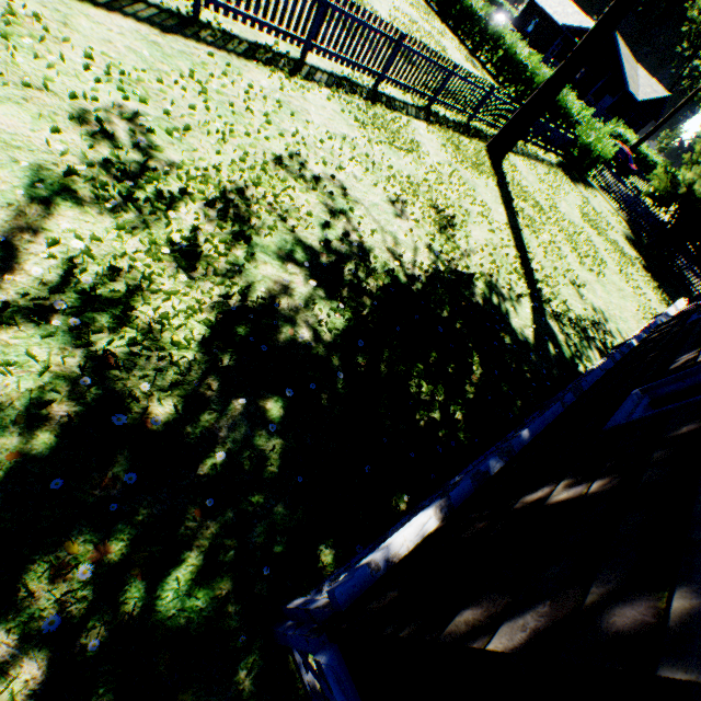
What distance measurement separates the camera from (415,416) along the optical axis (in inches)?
172

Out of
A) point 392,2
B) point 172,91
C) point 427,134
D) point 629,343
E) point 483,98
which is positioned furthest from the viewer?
point 392,2

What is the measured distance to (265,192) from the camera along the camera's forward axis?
511 centimetres

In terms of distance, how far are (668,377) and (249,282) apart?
4238mm

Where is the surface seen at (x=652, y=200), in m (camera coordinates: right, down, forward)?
(16.20, -8.02, 18.81)

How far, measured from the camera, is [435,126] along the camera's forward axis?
1087 centimetres

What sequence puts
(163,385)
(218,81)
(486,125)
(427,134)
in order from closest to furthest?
(163,385)
(218,81)
(427,134)
(486,125)

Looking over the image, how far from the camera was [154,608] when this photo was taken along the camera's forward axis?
236 centimetres

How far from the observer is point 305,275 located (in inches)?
185

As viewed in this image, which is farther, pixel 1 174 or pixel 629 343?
pixel 629 343

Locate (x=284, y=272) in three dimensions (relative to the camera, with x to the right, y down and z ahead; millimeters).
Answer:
(-858, -1014, 4539)

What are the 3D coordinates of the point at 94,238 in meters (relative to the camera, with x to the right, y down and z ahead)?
(-2.50, -1.10, 3.43)

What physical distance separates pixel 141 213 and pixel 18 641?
12.2 feet

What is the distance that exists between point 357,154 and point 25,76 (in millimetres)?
5125

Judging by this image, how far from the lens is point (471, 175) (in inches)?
411

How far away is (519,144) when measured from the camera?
16469mm

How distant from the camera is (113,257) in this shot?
11.3ft

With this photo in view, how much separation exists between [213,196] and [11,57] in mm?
2603

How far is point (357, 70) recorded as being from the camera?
9367 mm

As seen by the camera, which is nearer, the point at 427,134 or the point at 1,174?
the point at 1,174

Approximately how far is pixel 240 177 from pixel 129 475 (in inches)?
163

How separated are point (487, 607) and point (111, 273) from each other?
12.7 ft

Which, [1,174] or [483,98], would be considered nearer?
[1,174]
